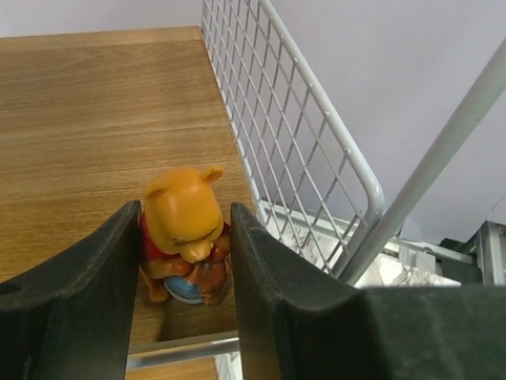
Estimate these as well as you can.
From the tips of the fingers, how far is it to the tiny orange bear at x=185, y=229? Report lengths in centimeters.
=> 3.4cm.
